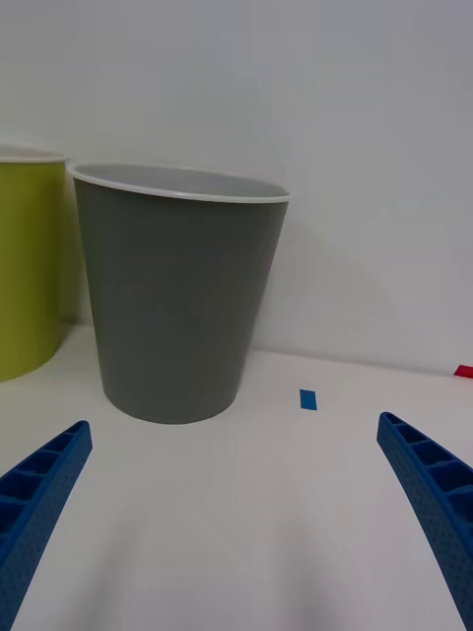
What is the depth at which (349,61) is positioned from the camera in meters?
0.41

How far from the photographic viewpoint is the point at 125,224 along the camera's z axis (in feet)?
0.94

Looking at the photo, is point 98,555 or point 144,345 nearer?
point 98,555

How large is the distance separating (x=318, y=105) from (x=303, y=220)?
0.415 ft

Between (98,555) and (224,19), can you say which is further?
(224,19)

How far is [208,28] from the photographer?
1.339 ft

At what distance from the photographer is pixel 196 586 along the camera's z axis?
0.25m

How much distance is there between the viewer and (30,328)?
41.3 cm

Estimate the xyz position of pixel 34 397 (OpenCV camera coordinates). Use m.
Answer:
(-0.204, 0.082, 0.398)

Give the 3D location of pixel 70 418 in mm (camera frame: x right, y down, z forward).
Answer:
(-158, 98, 377)

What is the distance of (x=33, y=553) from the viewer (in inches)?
3.75

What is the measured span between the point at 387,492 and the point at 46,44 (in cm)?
57.7

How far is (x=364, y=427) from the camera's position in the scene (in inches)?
16.67

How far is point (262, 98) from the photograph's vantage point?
0.43m

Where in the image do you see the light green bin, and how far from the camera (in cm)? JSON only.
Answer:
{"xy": [25, 275], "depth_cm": 38.1}

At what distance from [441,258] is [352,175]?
0.525 ft

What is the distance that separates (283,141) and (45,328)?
0.35 metres

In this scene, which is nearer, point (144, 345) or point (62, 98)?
point (144, 345)
